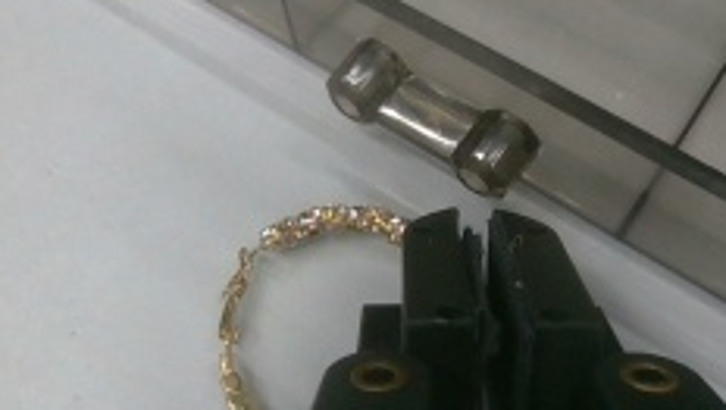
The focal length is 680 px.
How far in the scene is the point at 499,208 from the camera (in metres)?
0.121

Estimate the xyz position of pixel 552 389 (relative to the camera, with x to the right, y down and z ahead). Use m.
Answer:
(0.020, 0.019, 0.068)

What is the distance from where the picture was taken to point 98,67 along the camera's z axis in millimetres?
143

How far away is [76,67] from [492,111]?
0.088 metres

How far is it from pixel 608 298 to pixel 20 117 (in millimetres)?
117

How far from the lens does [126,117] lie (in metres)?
0.137

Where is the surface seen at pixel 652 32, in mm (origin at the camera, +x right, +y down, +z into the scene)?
(59, -35, 136)

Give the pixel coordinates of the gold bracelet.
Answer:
[261, 314]

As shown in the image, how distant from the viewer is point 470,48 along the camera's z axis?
0.099 meters

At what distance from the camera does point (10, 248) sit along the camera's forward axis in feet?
0.411

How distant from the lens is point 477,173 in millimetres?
106

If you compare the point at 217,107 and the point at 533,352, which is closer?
the point at 533,352

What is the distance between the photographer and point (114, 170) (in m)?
0.131

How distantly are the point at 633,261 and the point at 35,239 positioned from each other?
10.6cm

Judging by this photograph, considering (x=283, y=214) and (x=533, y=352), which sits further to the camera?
(x=283, y=214)

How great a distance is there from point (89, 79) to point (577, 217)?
9.9cm

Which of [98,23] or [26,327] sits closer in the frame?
[26,327]

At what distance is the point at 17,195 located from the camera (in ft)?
0.428
